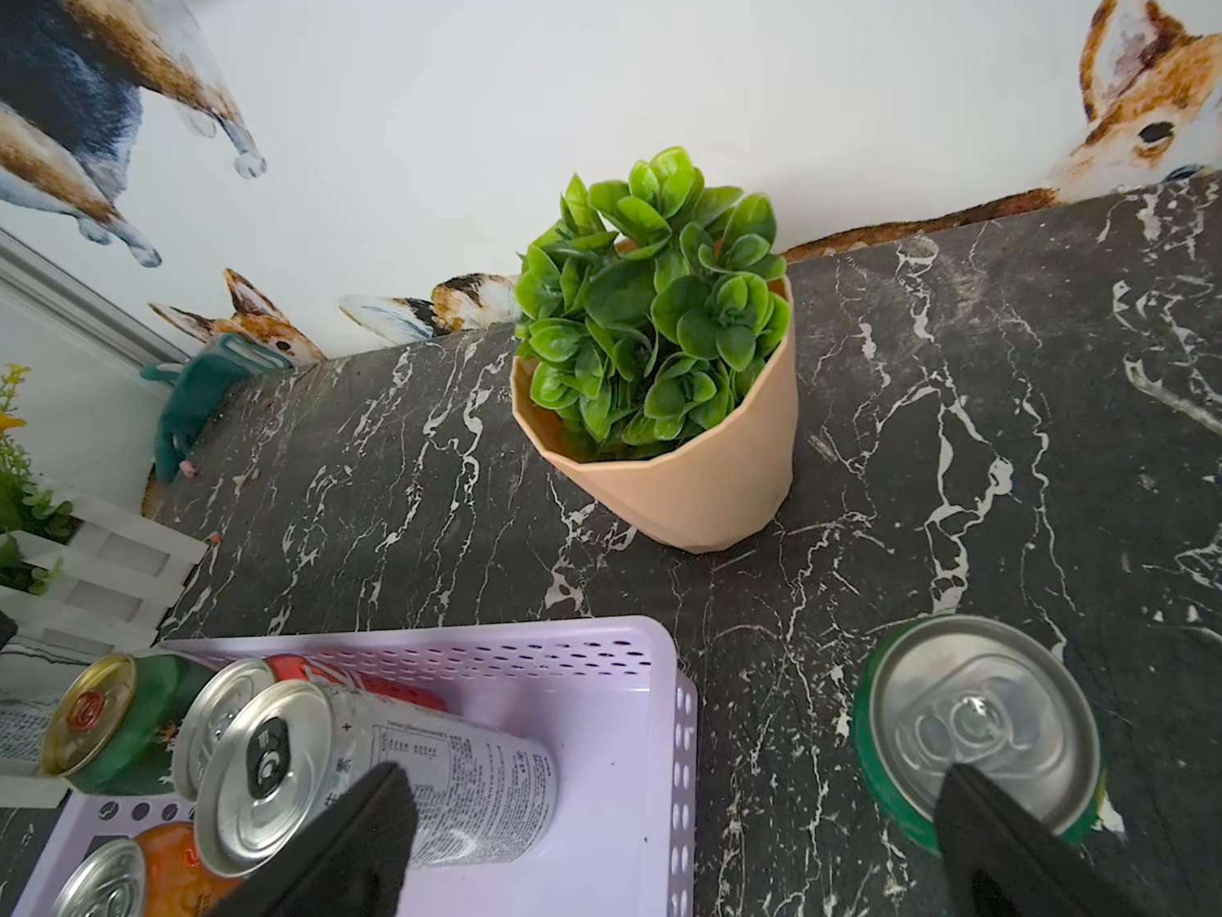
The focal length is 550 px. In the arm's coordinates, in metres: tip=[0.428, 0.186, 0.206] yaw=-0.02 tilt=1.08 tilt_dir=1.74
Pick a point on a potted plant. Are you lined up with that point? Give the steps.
Potted plant: pixel (657, 334)
Where the gripper would land if it went straight down: (815, 836)
Offset right in the picture ≈ -0.024 m
Offset up in the picture ≈ 0.156 m
Picture right, in the arm's axes = (cos(yaw), sin(yaw)) = (cos(-0.02), sin(-0.02)) = (1.000, -0.020)
Picture up, in the arm's axes = (-sin(yaw), cos(yaw)) = (0.020, 1.000)
Move = offset right · picture right + offset up · picture up = -0.024 · (1.000, -0.020) + 0.156 · (0.020, 1.000) = (-0.021, 0.156) m
Goal = tip + move = (0.428, 0.186) + (-0.021, 0.156) = (0.407, 0.342) m
Length of the move = √((-0.021)² + 0.156²) = 0.157 m
Lined up (within 0.02 m)? 0.157 ≥ 0.02, so no
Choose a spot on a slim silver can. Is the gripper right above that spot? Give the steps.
Slim silver can: pixel (310, 733)
Where the gripper would land if it went straight down: (815, 836)
Offset right in the picture ≈ -0.144 m
Offset up in the picture ≈ 0.022 m
Picture right, in the arm's axes = (cos(yaw), sin(yaw)) = (cos(-0.02), sin(-0.02)) = (1.000, -0.020)
Picture up, in the arm's axes = (-sin(yaw), cos(yaw)) = (0.020, 1.000)
Move = offset right · picture right + offset up · picture up = -0.144 · (1.000, -0.020) + 0.022 · (0.020, 1.000) = (-0.144, 0.025) m
Goal = tip + move = (0.428, 0.186) + (-0.144, 0.025) = (0.284, 0.211) m
Length of the move = √((-0.144)² + 0.025²) = 0.146 m
Lined up (within 0.02 m)? 0.146 ≥ 0.02, so no
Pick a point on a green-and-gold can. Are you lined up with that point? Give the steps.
Green-and-gold can: pixel (121, 710)
Where the gripper would land if it went straight down: (815, 836)
Offset right in the picture ≈ -0.317 m
Offset up in the picture ≈ 0.046 m
Picture right, in the arm's axes = (cos(yaw), sin(yaw)) = (cos(-0.02), sin(-0.02)) = (1.000, -0.020)
Picture up, in the arm's axes = (-sin(yaw), cos(yaw)) = (0.020, 1.000)
Move = offset right · picture right + offset up · picture up = -0.317 · (1.000, -0.020) + 0.046 · (0.020, 1.000) = (-0.316, 0.052) m
Goal = tip + move = (0.428, 0.186) + (-0.316, 0.052) = (0.112, 0.238) m
Length of the move = √((-0.316)² + 0.052²) = 0.320 m
Lined up (within 0.02 m)? 0.320 ≥ 0.02, so no
